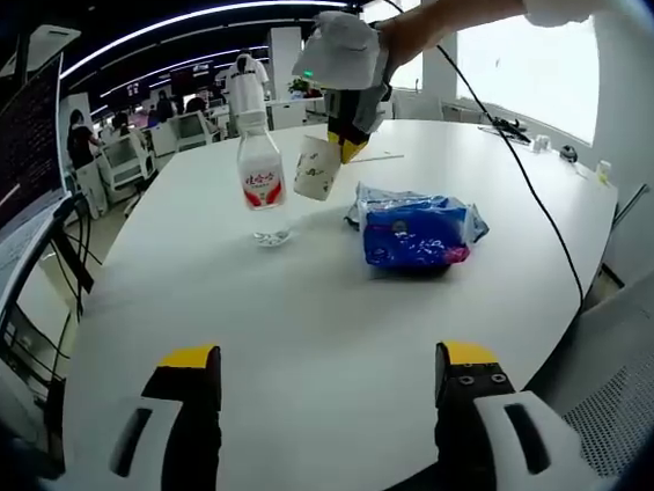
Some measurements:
Query: In the wrist camera image, does the paper cup need to be moved right or left to be at the blue packet? Format: JSON
Result: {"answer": "right"}
Query: Does the paper cup span less than 12 cm in width? Format: JSON
Result: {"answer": true}
